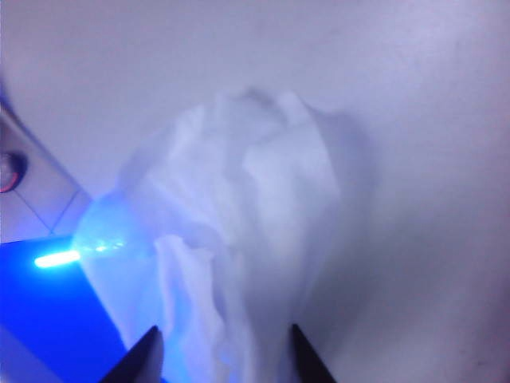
[request] Calculate the tool-frame translation, excluding approach, that aligns the gripper with the wipe at pixel <240, 185>. [cm]
[reply] right: 0.2 cm and up: 2.1 cm
[request] How far ahead of the fingertips is the wipe at pixel <240, 185>, measured along the gripper's pointing direction? [cm]
[reply] about 3.9 cm
